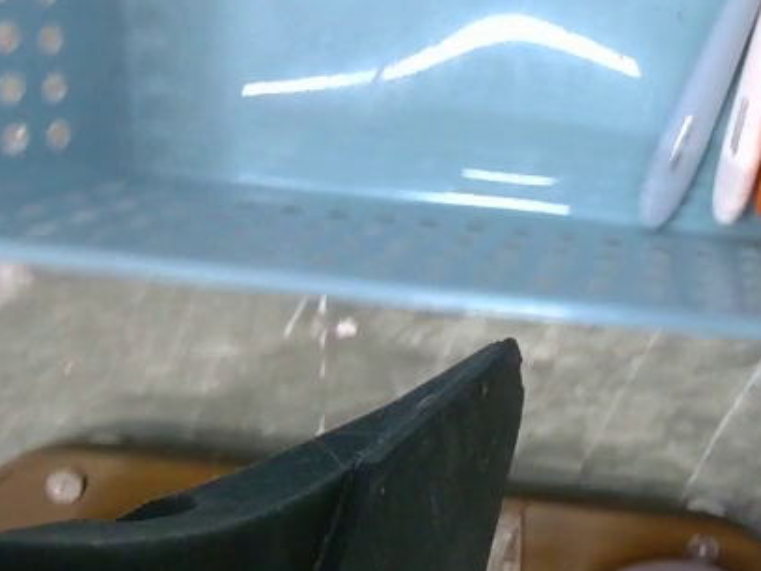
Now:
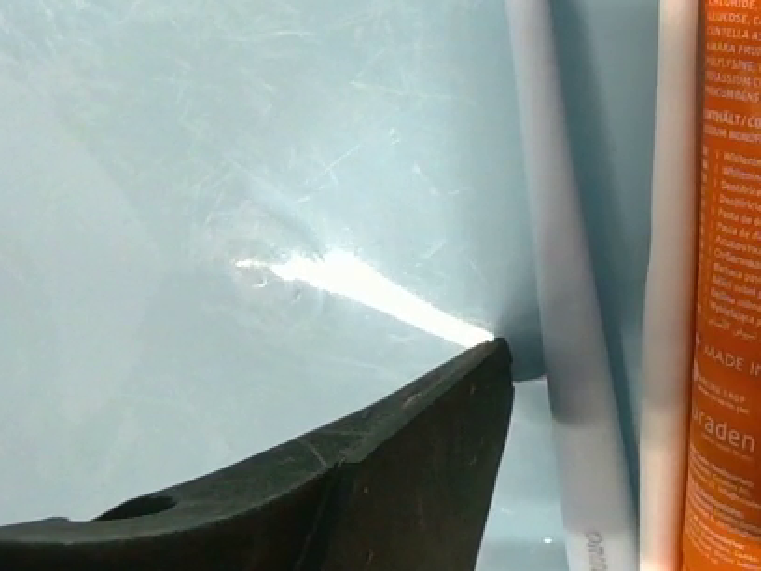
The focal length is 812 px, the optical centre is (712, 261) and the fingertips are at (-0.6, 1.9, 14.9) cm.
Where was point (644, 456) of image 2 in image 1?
[756, 58]
